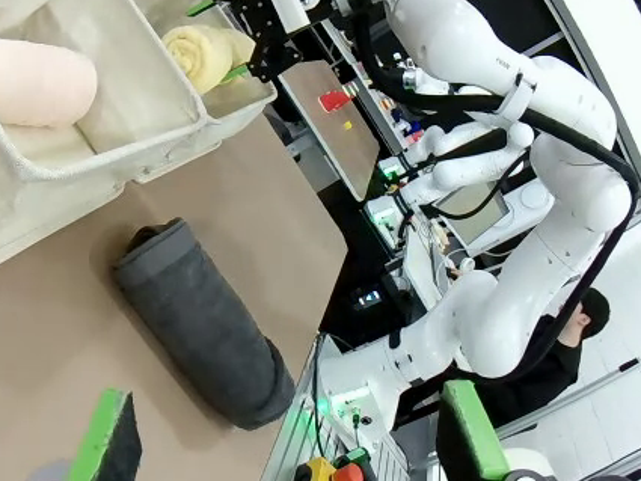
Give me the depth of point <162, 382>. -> ~47.0 centimeters.
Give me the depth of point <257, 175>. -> ~91.2 centimeters.
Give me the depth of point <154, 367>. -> ~47.2 centimeters.
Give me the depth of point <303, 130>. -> ~210.4 centimeters.
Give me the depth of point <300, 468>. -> ~83.8 centimeters.
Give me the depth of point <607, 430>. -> ~269.9 centimeters.
